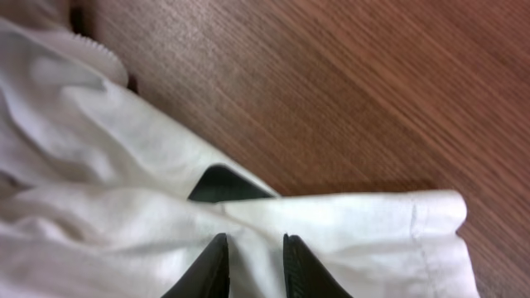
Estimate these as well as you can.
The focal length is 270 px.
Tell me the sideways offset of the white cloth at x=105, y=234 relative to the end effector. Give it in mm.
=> left: 61
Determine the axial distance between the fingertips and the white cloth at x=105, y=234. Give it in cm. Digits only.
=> 0.8
